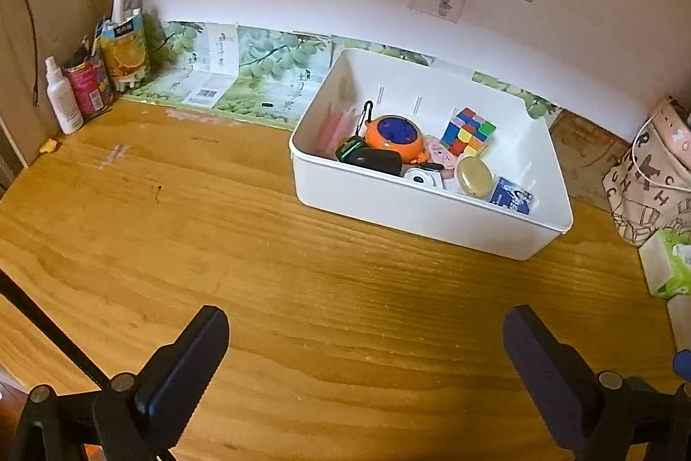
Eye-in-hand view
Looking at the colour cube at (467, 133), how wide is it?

Best guess: 5.7 centimetres.

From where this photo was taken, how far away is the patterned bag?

40.2 centimetres or so.

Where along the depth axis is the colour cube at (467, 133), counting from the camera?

Depth: 43.0 centimetres.

